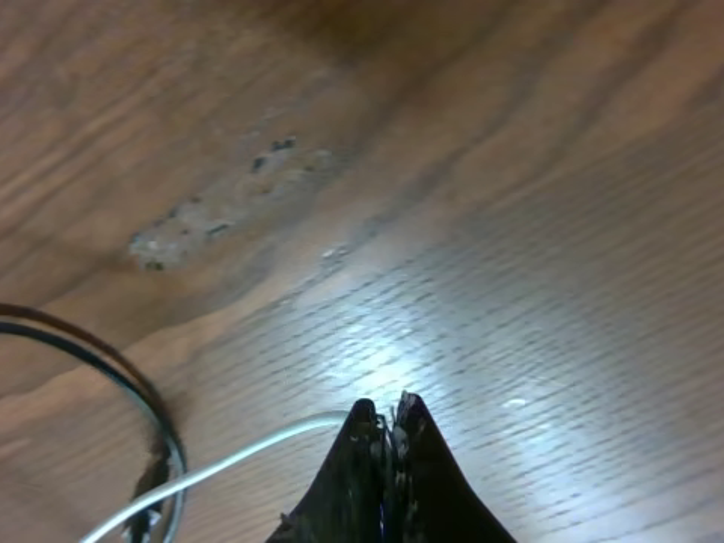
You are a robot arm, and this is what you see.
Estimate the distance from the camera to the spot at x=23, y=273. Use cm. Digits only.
18.5
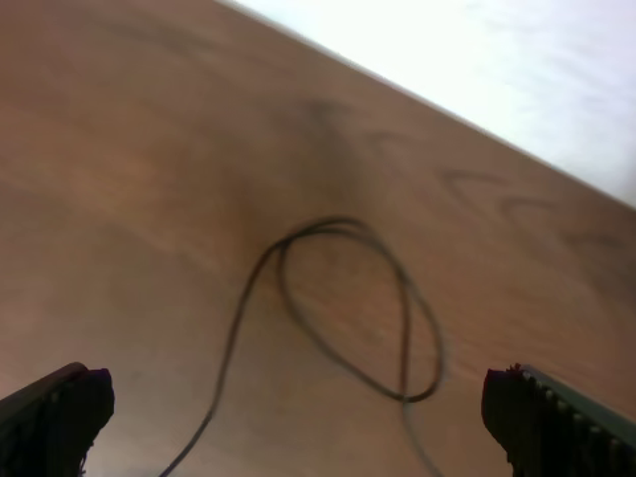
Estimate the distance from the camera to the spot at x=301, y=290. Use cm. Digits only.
47.7
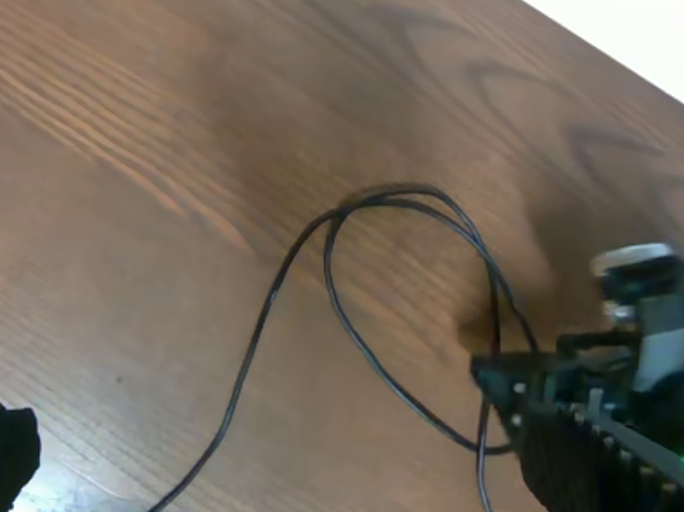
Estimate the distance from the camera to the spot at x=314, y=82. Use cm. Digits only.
47.0
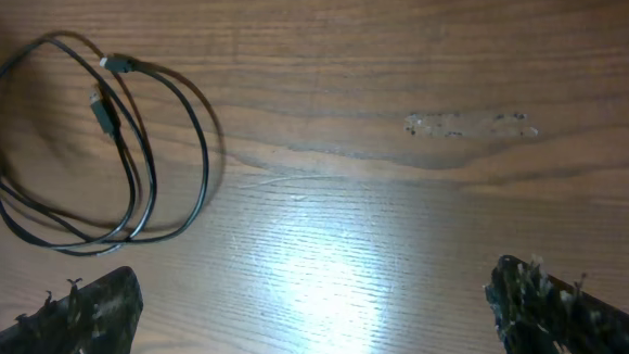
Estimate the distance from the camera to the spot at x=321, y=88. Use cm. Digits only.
25.2
